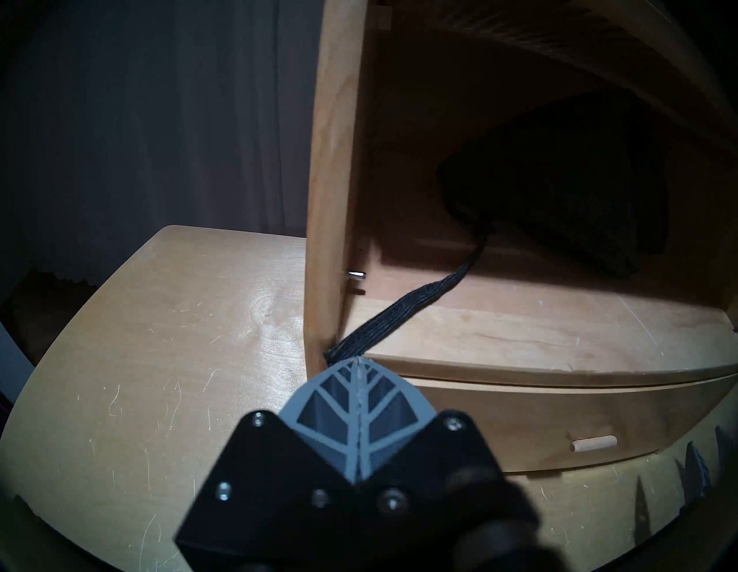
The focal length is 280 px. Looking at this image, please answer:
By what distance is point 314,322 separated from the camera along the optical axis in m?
0.11

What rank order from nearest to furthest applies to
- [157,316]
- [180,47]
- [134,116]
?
[157,316] < [180,47] < [134,116]

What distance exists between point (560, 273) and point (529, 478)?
0.19 m

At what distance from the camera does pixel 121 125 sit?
0.80 metres

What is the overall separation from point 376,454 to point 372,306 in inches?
3.21

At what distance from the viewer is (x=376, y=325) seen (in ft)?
0.43

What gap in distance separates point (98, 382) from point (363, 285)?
0.33 meters

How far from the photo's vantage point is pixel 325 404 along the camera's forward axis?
89 millimetres

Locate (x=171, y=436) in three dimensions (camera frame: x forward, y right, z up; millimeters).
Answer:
(230, -181, -142)

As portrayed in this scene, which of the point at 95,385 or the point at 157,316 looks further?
the point at 157,316

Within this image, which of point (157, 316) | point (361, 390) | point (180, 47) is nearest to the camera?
point (361, 390)

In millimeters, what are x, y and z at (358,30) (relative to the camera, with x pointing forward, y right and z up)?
(77, -2, 80)

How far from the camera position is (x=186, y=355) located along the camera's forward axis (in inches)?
11.79

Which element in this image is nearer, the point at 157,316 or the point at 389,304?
the point at 389,304

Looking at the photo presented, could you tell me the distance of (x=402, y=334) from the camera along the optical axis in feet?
0.43

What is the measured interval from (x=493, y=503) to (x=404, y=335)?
85 mm

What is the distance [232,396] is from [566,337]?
0.29m

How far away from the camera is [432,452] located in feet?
0.22

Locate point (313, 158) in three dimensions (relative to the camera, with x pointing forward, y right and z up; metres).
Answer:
(0.091, -0.017, 0.042)

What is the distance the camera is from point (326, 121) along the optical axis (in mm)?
87

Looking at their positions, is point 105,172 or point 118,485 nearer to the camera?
point 118,485

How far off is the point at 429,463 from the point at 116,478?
0.978ft

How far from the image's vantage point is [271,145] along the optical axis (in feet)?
2.86
